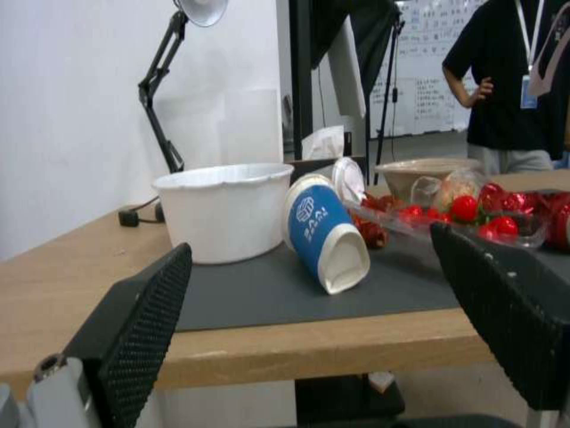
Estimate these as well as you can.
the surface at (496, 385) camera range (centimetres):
122.6
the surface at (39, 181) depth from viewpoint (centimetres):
83.2
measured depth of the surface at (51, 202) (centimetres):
84.5
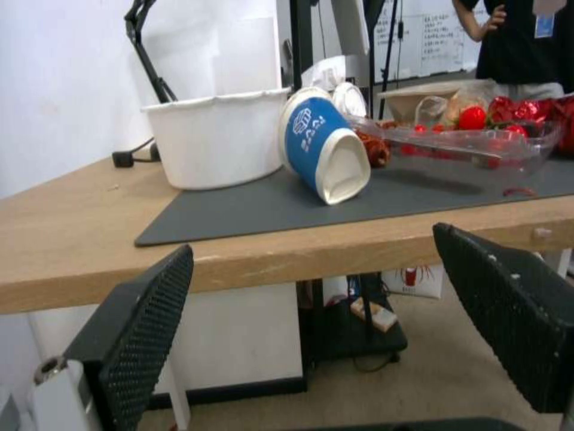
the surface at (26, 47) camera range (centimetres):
75.2
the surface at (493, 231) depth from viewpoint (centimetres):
22.0
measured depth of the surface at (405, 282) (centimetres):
144.4
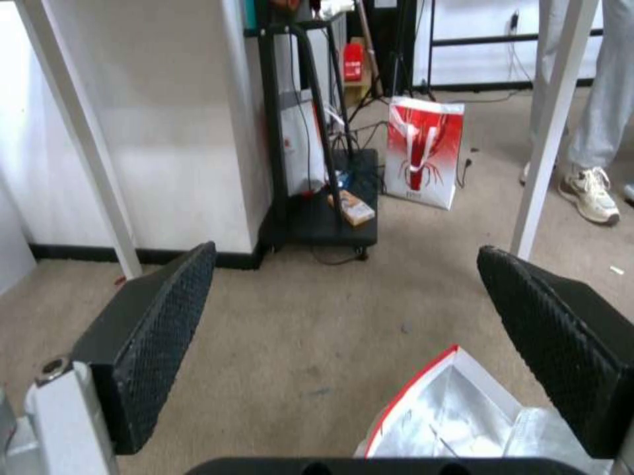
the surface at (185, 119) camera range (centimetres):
92.8
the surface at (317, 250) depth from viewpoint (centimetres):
115.8
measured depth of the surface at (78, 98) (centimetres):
93.3
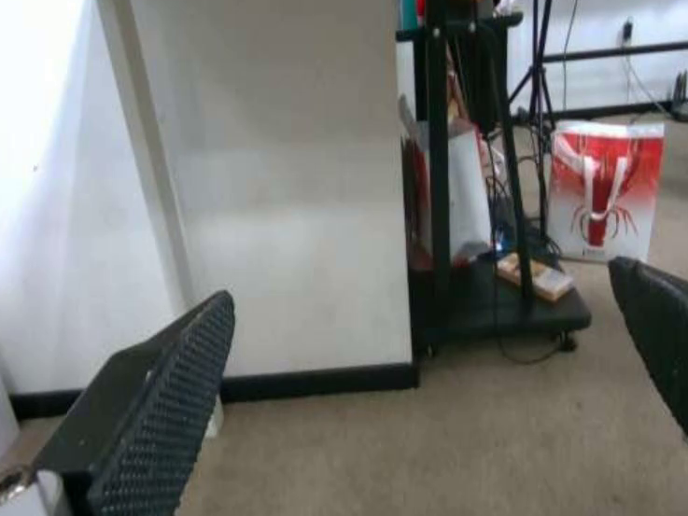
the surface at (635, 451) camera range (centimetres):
77.5
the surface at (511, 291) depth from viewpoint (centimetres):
108.3
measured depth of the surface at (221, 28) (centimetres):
79.4
